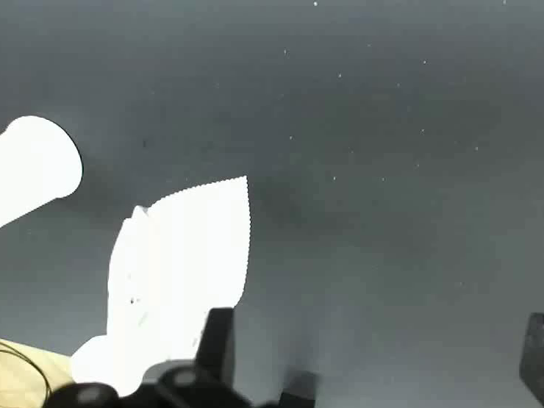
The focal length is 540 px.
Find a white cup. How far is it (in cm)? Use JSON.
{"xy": [13, 174], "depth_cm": 50.0}
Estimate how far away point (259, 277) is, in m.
0.600
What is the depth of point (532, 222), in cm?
49.8
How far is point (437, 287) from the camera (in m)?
0.557
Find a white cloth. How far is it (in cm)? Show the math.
Pixel: (186, 254)
Endpoints: (109, 259), (235, 305)
Apparent span = sqrt((235 - 109)^2 + (305 - 259)^2) = 134 px
Real span ≈ 8.6 cm
Distance from the camera = focal length * real span / apparent span = 540 * 8.6 / 134 = 34.7 cm
